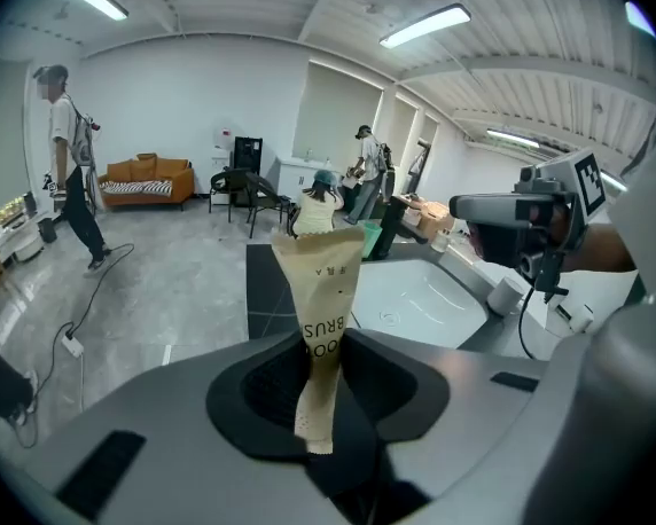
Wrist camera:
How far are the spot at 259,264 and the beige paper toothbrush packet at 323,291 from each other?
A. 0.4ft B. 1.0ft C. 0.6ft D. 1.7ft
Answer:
B. 1.0ft
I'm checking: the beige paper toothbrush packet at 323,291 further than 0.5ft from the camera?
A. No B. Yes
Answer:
A. No
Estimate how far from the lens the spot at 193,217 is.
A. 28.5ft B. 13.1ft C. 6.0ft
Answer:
C. 6.0ft
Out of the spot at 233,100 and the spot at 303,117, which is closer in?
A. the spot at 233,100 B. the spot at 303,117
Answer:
A. the spot at 233,100
